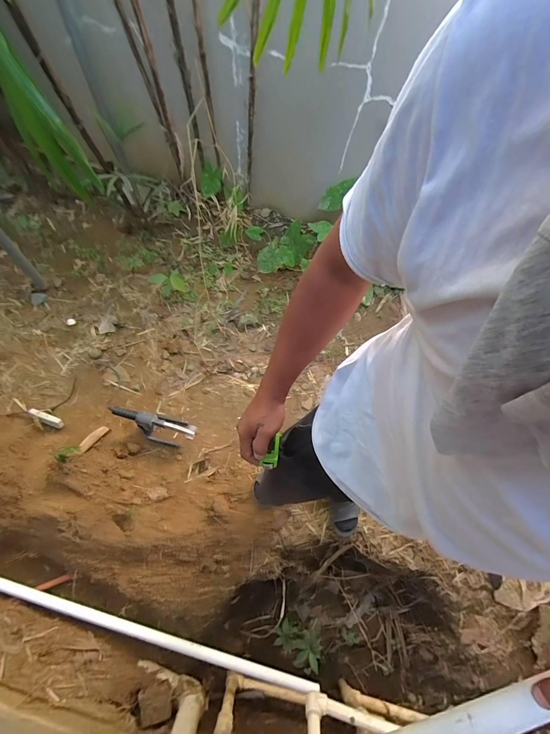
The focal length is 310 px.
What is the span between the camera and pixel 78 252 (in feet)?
5.63

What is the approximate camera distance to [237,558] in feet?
3.73

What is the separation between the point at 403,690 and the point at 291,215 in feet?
7.73

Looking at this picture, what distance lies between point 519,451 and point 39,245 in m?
2.32

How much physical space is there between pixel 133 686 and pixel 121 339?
50.88 inches

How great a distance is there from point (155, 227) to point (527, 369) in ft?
6.94

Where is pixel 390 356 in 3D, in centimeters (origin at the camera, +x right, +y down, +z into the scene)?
(13.2, -1.2, 35.9)

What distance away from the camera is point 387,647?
1241 mm

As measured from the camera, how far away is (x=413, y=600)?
3.962ft

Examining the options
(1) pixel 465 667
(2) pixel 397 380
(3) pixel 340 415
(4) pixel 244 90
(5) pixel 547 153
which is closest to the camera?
(5) pixel 547 153

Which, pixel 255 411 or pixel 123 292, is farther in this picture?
pixel 123 292

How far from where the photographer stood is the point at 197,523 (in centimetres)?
111.9

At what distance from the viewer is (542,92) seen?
13.9 centimetres

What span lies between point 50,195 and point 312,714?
2.69 meters

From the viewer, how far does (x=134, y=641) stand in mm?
1074

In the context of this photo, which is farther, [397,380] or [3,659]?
[3,659]

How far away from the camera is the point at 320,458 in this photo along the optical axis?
497 millimetres

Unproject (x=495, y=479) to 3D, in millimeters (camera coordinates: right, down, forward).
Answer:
(164, 83, 233)

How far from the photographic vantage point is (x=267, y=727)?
1.08 metres

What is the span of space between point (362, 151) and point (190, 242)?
3.334 feet

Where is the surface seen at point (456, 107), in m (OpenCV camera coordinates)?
(0.095, -0.137, 0.165)

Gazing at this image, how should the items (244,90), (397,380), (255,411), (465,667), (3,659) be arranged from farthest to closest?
(244,90), (465,667), (3,659), (255,411), (397,380)
